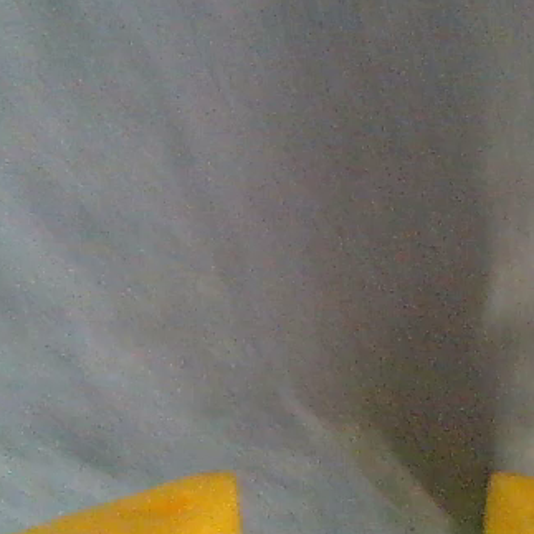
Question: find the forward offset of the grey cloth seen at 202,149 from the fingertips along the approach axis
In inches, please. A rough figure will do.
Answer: The grey cloth seen at 202,149 is 1 in ahead.

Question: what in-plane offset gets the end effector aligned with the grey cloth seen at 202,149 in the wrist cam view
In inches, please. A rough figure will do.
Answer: About 1 in left and 2 in up.

